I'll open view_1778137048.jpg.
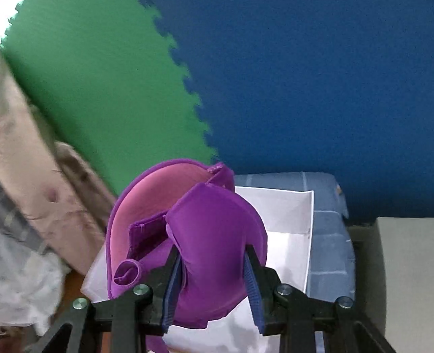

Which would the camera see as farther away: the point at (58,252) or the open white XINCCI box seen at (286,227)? The point at (58,252).
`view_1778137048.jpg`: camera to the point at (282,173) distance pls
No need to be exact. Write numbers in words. Forty-seven centimetres.
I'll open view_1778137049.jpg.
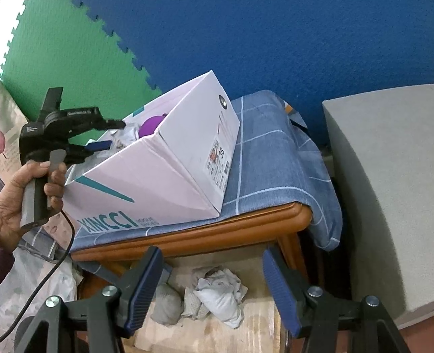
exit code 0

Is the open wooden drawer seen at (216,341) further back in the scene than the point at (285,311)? Yes.
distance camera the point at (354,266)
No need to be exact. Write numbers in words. Thirty-three centimetres.
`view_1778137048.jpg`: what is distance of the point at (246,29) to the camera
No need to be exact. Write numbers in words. Twenty-nine centimetres.
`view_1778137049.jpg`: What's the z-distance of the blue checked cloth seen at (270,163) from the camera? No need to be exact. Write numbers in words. Twenty-five centimetres.
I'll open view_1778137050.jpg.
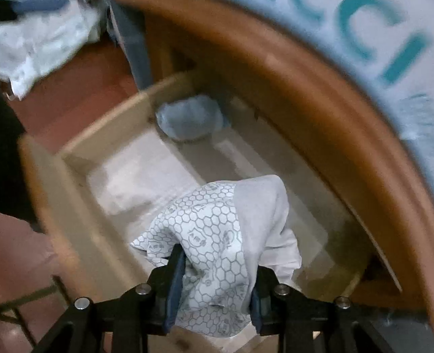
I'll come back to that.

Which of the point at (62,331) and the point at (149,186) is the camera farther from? The point at (149,186).
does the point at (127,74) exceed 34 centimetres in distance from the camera Yes.
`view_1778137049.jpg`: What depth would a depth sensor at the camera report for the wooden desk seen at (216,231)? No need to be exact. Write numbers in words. Twenty-two centimetres.
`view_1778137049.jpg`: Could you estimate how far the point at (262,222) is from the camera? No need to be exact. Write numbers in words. Twenty centimetres.
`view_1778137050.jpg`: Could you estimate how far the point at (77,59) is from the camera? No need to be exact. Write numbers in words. Seventy-four centimetres.
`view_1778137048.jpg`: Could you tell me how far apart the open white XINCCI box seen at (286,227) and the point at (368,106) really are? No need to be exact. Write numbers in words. Thirty centimetres.
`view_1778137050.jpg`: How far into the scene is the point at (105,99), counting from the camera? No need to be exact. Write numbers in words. Sixty-six centimetres.
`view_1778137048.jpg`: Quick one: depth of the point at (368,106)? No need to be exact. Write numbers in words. Thirty-two centimetres.
